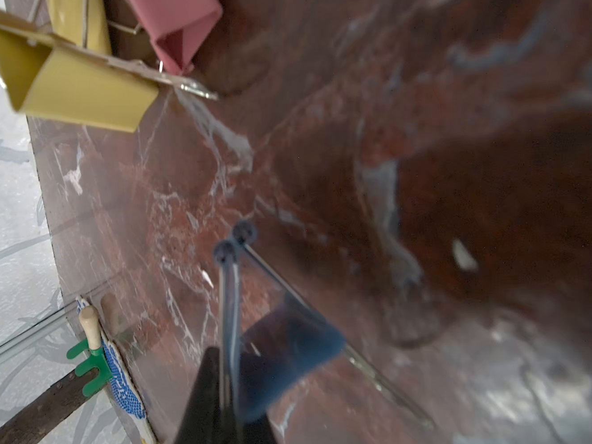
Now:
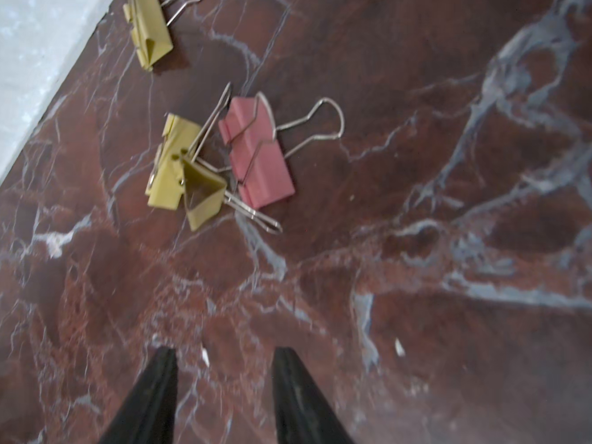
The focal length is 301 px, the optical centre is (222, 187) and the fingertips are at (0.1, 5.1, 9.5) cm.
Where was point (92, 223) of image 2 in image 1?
[84, 152]
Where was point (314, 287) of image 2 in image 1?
[295, 171]
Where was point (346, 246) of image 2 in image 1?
[329, 80]
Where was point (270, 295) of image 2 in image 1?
[244, 195]
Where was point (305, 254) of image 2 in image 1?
[272, 119]
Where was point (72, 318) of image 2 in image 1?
[111, 247]
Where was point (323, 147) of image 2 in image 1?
out of view
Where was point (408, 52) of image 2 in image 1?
out of view
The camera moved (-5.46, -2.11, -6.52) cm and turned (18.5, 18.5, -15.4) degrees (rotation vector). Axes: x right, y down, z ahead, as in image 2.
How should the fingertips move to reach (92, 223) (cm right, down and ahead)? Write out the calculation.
In image 1: (84, 152)
Lens distortion: small
Without the rotation = (84, 152) rotated by (-18.5, -18.5, 15.4) degrees = (-53, 194)
Shift in x = -53 - 92 = -145 px
Pixels from centre = -53 - 222 = -275 px
Depth = (focal length · move right - pixels from centre · move ahead) / shift = (301 · (-5.46) - (-275) · (-6.52)) / (-145) = (-1643.46 - 1793) / (-145) = -3436.46 / (-145) = 23.7 cm
Right of the camera = (x - centre x) · depth / focal length = (92 - 222) · 23.7 / 301 = -10.2 cm
Down from the camera = (y - centre y) · depth / focal length = (223 - 187) · 23.7 / 301 = 2.8 cm
Offset = (right, down, depth) - fingertips = (-10.2, 2.8, 23.7) - (0.1, 5.1, 9.5) = (-10.3, -2.3, 14.2) cm
If I closed now, would that point be between the fingertips? no
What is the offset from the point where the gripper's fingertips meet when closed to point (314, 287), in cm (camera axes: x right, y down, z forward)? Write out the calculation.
In image 1: (295, 171)
Lens distortion: small
Without the rotation = (295, 171) rotated by (-18.5, -18.5, 15.4) degrees = (186, 276)
Shift in x = 186 - 314 = -128 px
Pixels from centre = 186 - 222 = -36 px
Depth = (focal length · move right - pixels from centre · move ahead) / shift = (301 · (-5.46) - (-36) · (-6.52)) / (-128) = (-1643.46 - 234.72) / (-128) = -1878.18 / (-128) = 14.7 cm
Right of the camera ≈ 4.5 cm
Down from the camera ≈ 4.6 cm
Offset = (right, down, depth) - fingertips = (4.5, 4.6, 14.7) - (0.1, 5.1, 9.5) = (4.4, -0.5, 5.2) cm
If I closed now, would that point be between the fingertips? no
